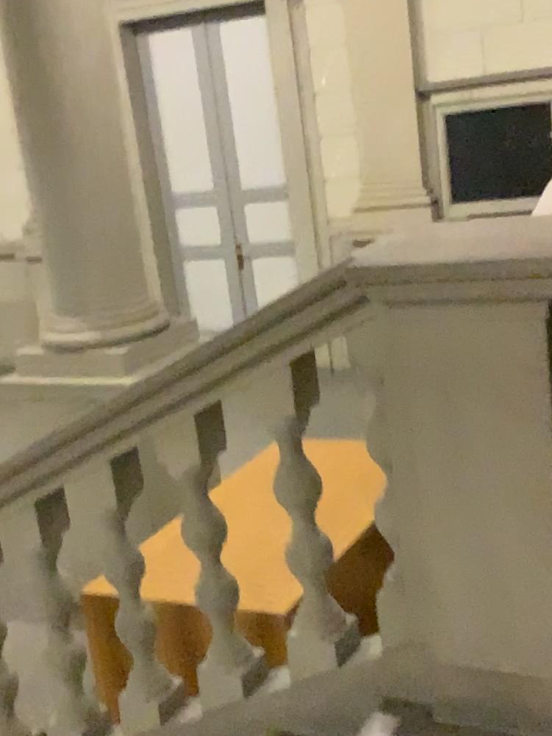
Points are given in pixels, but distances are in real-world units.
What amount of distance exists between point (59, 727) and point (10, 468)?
98cm

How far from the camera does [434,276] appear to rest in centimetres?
225

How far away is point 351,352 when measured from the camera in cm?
244

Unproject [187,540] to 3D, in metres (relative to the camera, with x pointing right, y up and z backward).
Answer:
(-0.22, -0.42, -2.84)

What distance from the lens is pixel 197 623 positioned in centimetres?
371

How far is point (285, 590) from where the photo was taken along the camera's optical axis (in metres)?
3.86

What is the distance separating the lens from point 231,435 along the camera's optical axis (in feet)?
8.85

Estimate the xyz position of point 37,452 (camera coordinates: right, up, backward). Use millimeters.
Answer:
(-606, -215, -2974)

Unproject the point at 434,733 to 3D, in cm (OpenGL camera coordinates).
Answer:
(34, -79, -253)

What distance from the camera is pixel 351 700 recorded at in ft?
8.89

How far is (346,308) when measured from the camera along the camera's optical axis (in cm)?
242

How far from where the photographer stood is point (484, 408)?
2292 mm

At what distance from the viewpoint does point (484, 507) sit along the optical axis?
2350mm
